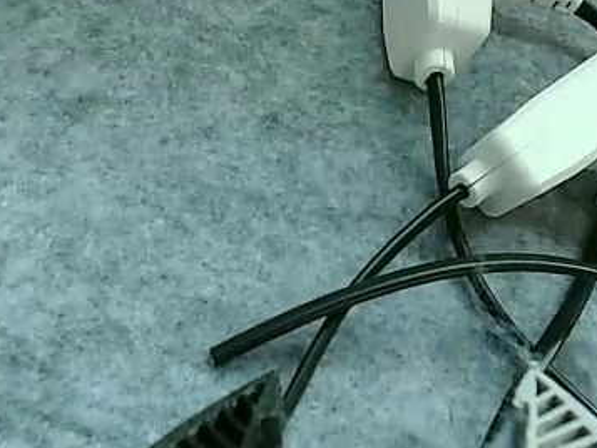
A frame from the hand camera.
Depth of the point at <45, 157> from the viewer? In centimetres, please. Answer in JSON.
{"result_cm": 20.4}
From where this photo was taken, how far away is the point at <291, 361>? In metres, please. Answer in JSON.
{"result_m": 0.184}
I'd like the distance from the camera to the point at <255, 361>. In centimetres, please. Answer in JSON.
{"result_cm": 18.3}
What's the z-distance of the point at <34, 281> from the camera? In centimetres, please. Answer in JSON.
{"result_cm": 18.3}
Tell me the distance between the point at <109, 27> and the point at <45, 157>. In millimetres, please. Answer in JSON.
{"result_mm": 53}
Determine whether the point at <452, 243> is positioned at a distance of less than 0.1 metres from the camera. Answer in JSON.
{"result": false}
